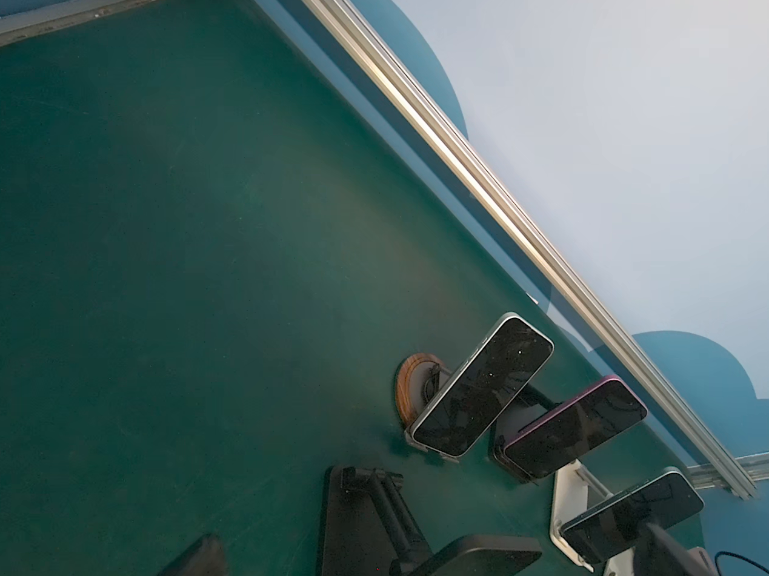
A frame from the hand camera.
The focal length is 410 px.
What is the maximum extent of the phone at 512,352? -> Approximately 14.5 cm.
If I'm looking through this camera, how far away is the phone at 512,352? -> I'd estimate 35.5 cm.
